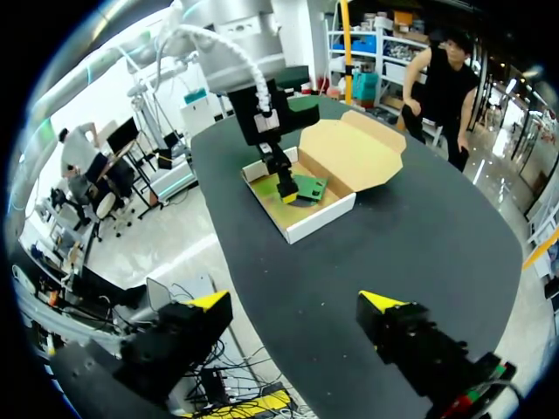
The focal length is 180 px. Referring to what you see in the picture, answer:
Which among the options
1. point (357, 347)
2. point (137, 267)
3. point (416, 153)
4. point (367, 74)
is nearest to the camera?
point (357, 347)

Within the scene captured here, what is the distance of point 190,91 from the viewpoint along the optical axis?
6.644 feet

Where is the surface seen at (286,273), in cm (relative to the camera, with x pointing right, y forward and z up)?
(-0.9, 28.0, -7.8)

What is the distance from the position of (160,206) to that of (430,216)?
2.110 m

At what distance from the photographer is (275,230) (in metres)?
0.331

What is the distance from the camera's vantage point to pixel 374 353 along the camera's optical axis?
7.51 inches

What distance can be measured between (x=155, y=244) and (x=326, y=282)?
5.343 feet

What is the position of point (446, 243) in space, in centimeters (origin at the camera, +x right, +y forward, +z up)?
(31.1, 26.9, -3.9)

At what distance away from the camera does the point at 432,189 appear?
0.352 m

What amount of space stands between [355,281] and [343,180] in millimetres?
183

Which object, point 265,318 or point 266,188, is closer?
point 265,318

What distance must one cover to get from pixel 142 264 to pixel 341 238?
5.469 feet

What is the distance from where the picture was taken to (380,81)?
76.12 inches

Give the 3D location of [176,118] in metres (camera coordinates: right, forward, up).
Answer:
(-2.001, 2.321, 1.839)

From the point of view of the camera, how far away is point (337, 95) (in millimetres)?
2516

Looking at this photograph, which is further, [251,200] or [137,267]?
[137,267]

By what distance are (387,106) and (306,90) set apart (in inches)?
65.97

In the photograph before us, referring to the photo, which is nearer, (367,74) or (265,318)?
(265,318)

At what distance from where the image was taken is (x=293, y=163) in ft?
1.428

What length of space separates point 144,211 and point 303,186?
2.009m

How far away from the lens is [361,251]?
28.6 centimetres

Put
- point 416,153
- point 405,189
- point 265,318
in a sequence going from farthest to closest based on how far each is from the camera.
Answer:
1. point 416,153
2. point 405,189
3. point 265,318

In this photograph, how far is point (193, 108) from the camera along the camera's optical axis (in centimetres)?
205.5
